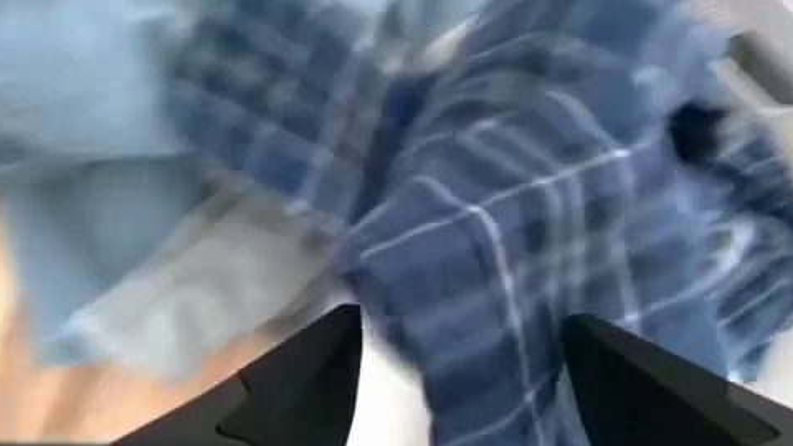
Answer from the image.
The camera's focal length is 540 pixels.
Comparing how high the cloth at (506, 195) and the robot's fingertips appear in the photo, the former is higher.
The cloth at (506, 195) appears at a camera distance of 0.108 metres.
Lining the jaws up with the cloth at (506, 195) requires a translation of 0.009 metres right and 0.029 metres up.
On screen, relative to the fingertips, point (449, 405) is lower.
